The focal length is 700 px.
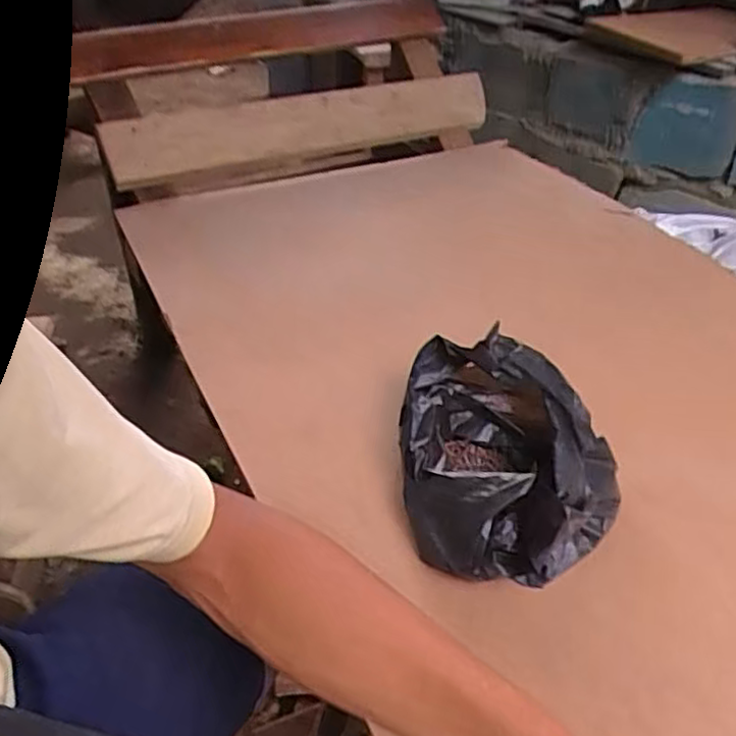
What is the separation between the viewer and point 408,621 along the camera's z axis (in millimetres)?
370

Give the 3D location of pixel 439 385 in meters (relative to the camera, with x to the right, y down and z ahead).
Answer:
(0.061, 0.015, 0.599)

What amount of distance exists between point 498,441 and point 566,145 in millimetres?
1270

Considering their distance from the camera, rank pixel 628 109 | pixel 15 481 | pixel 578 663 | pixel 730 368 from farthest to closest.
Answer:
pixel 628 109 → pixel 730 368 → pixel 578 663 → pixel 15 481

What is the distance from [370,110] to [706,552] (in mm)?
790

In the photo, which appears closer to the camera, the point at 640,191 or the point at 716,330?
the point at 716,330

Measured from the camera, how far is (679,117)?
1453 millimetres

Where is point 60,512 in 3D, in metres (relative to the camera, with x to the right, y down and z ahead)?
(-0.142, 0.067, 0.325)

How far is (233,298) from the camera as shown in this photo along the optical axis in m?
0.806

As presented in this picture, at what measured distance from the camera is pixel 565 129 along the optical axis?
5.490ft

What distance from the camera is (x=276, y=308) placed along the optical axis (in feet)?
2.661

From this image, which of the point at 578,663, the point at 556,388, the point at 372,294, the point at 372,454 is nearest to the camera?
the point at 578,663

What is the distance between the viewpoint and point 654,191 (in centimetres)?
157.1

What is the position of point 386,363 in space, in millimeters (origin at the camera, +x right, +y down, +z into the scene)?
(20, -5, 733)

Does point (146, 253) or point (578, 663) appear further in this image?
point (146, 253)

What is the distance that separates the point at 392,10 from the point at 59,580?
0.961m

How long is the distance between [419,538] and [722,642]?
21.8cm

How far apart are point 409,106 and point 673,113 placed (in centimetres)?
69.0

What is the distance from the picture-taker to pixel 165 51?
100.5 centimetres

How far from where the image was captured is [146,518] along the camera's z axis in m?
0.346

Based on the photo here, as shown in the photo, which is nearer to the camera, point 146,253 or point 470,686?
point 470,686

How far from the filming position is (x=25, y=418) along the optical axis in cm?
31.6

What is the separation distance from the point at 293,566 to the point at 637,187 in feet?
4.779
